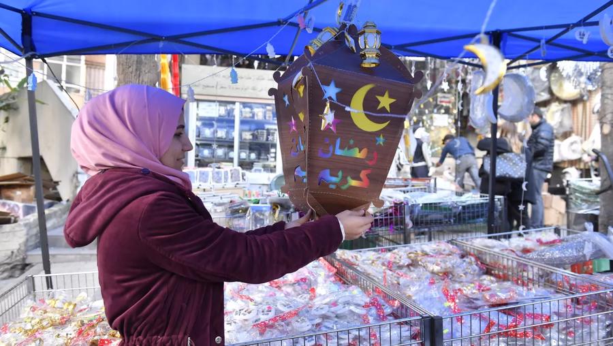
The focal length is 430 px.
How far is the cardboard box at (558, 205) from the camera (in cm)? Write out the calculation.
Opposite edges: (559, 196), (559, 212)
Actual size ≈ 28.9 cm
Size in the image = 212 - 196 = 16 px
Distance = focal length * actual size / size in the image = 430 * 28.9 / 16 = 776.7 cm
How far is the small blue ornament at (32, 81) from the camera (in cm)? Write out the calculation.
Opposite edges: (32, 72), (31, 91)
Actual size ≈ 12.3 cm
Size in the image = sqrt((32 - 31)^2 + (91 - 72)^2) = 19 px
Distance = focal length * actual size / size in the image = 430 * 12.3 / 19 = 278.4 cm
